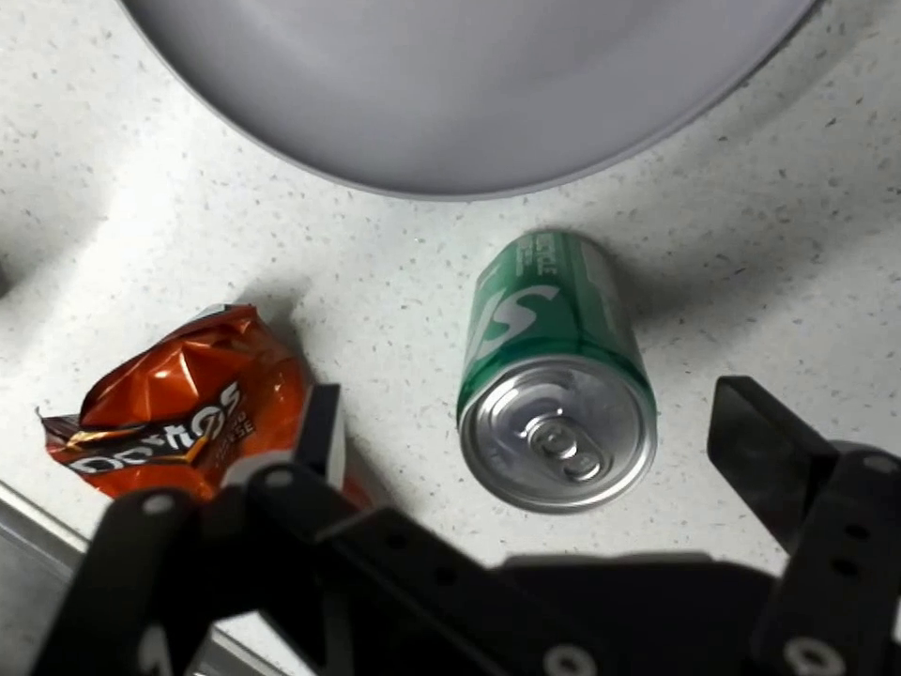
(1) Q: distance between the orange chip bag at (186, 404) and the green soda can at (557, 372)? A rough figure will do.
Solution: Approx. 0.16 m
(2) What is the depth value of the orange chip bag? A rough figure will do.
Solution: Approx. 0.28 m
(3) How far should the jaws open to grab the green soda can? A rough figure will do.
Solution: Approx. 0.05 m
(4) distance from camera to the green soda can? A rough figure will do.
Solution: Approx. 0.18 m
